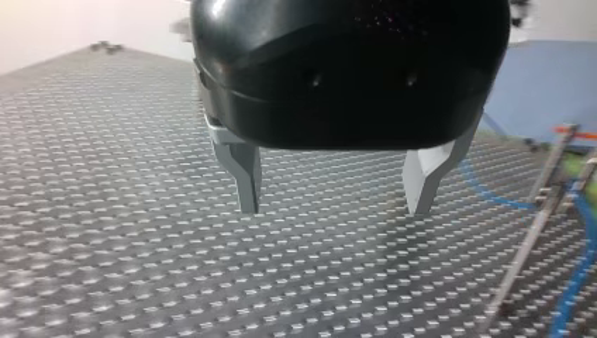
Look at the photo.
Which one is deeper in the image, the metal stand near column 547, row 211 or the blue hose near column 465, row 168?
blue hose
